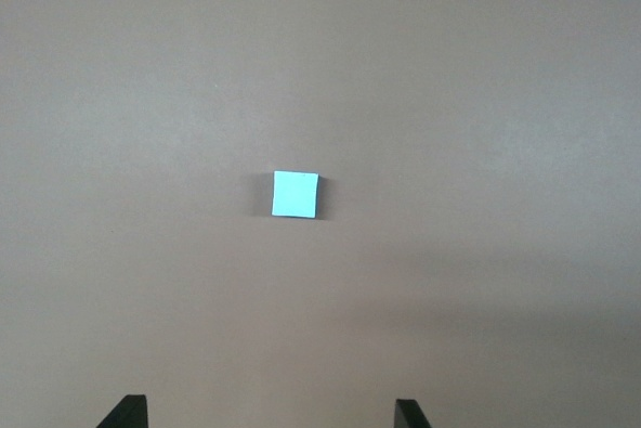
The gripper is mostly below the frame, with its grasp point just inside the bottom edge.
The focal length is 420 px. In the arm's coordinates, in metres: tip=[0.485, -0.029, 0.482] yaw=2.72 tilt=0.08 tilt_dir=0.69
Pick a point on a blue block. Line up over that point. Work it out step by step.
Blue block: at (296, 186)
Spot straight below the gripper: (302, 254)
Error right in the image ≈ -0.007 m
Error up in the image ≈ 0.100 m
Image right, in the arm's axes = (cos(yaw), sin(yaw)) = (cos(2.72), sin(2.72)) = (-0.912, 0.409)
Image up, in the arm's axes = (-sin(yaw), cos(yaw)) = (-0.409, -0.912)
Move = error right * image right + error up * image up = -0.007 * (-0.912, 0.409) + 0.100 * (-0.409, -0.912) = (-0.035, -0.094) m
New position = tip + move = (0.485, -0.029) + (-0.035, -0.094) = (0.450, -0.123) m
Length of the move = sqrt((-0.035)^2 + (-0.094)^2) = 0.100 m
Lined up to begin with (within 0.02 m)? 0.100 >= 0.02, so no
